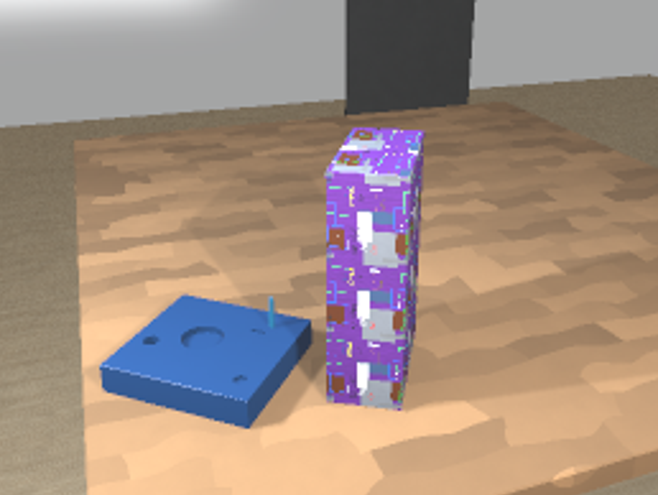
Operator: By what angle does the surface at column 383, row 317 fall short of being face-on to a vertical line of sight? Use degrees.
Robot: 90°.
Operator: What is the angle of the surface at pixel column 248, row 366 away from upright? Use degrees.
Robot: 88°.
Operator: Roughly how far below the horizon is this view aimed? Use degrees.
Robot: 26°.
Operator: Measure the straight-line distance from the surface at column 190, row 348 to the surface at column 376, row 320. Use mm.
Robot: 220 mm.
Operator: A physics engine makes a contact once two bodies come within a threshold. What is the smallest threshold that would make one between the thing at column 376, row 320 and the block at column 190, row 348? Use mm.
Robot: 39 mm.
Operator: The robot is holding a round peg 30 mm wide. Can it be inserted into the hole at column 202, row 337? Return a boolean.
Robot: True
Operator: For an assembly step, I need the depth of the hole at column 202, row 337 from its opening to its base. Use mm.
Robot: 8 mm.
